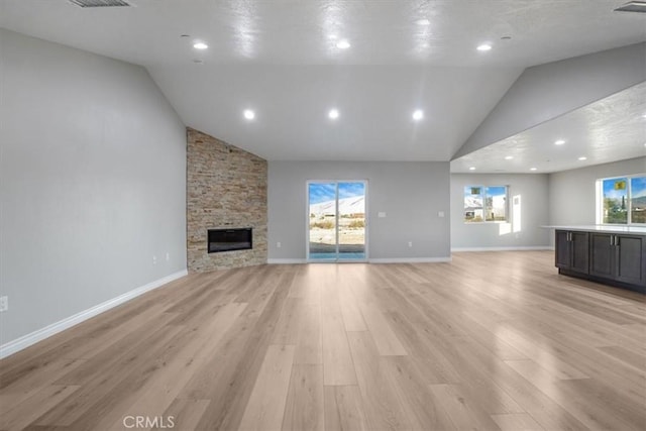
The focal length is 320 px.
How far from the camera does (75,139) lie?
137 inches

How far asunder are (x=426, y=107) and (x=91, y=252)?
5.28m

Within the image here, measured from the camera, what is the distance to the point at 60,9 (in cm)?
277

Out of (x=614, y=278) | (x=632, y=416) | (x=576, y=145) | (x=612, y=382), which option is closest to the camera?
(x=632, y=416)

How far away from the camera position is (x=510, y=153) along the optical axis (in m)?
6.67

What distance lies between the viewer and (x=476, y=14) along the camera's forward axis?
9.61ft

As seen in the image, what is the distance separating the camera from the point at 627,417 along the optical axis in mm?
1842

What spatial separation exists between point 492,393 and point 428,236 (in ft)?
19.6

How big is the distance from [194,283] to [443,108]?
516 cm

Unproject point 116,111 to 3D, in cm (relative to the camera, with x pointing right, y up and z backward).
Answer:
(-262, 132, -411)

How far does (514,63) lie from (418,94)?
137 cm

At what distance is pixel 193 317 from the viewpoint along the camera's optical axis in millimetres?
3635

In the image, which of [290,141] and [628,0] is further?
[290,141]

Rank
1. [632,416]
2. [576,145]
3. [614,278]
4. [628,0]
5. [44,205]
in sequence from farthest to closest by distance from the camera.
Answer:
[576,145] → [614,278] → [44,205] → [628,0] → [632,416]

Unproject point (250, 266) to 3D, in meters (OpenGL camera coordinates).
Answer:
(-1.59, -1.13, -7.14)

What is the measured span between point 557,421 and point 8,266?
416 cm

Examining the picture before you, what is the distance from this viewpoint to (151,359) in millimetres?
2580

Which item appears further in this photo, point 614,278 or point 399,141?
point 399,141

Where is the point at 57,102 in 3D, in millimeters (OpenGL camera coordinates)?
(-2679, 1139, -3270)

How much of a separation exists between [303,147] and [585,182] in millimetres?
7868

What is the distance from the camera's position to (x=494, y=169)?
904 centimetres

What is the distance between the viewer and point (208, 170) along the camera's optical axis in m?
6.48
